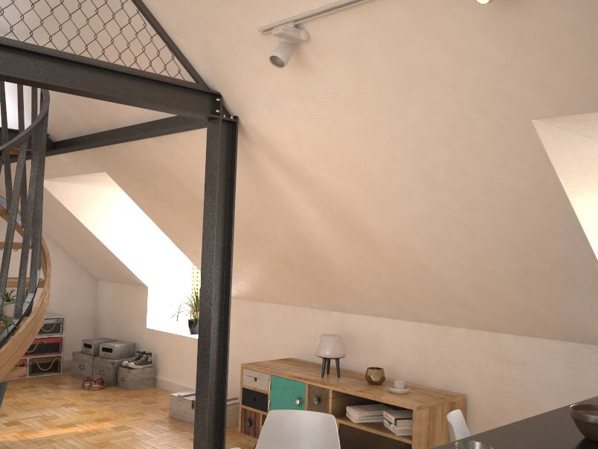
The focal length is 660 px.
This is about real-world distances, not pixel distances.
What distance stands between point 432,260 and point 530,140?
1341 millimetres

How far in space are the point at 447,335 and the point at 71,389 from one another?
14.2 ft

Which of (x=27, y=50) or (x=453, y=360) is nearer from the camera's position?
(x=27, y=50)

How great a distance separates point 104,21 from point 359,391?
290 centimetres

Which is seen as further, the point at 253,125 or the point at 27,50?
the point at 253,125

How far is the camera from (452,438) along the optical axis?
113 inches

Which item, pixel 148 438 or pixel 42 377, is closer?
pixel 148 438

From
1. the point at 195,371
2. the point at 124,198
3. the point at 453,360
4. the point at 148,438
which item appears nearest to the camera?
the point at 453,360

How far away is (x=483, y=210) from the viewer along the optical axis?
3.51 metres

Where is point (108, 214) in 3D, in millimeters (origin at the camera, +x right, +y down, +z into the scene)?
(-2099, -107, 7293)

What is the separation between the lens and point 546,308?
3.91 metres

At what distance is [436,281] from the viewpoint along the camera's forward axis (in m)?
4.30

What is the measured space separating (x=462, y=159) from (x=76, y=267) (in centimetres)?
629

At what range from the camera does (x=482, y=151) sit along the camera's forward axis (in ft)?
10.4

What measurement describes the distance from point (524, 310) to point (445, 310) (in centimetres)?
62

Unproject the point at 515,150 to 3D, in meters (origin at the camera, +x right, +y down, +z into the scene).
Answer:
(1.01, -0.35, 3.06)

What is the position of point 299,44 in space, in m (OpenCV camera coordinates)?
(0.00, -0.89, 3.25)

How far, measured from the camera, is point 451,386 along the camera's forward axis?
464cm

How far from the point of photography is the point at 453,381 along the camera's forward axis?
15.2ft

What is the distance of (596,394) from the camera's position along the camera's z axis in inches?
154

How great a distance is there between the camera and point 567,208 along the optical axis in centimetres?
318

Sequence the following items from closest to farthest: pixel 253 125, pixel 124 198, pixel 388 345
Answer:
pixel 253 125 < pixel 388 345 < pixel 124 198

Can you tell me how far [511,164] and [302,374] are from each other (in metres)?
2.59
